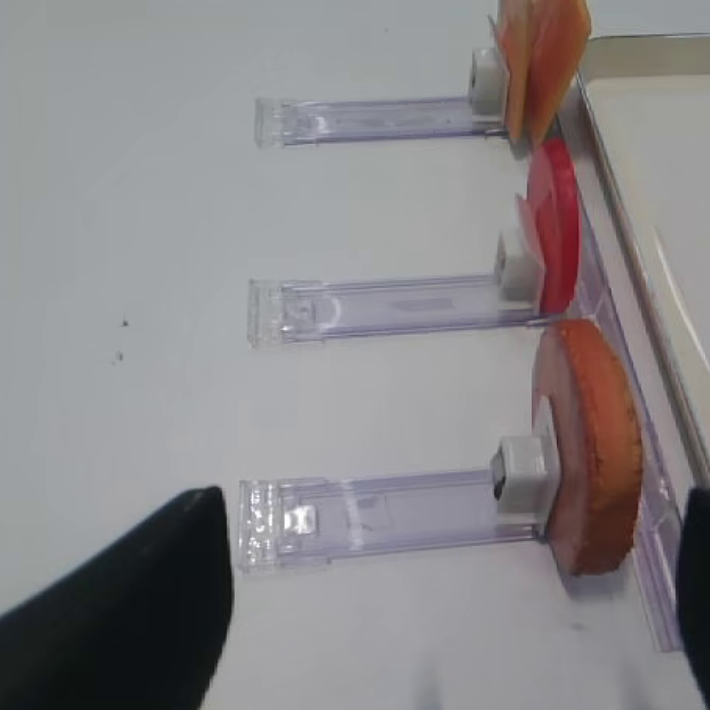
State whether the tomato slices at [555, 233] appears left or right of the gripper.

The tomato slices at [555, 233]? right.

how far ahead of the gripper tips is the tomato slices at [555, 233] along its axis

Something like 9.2 inches.

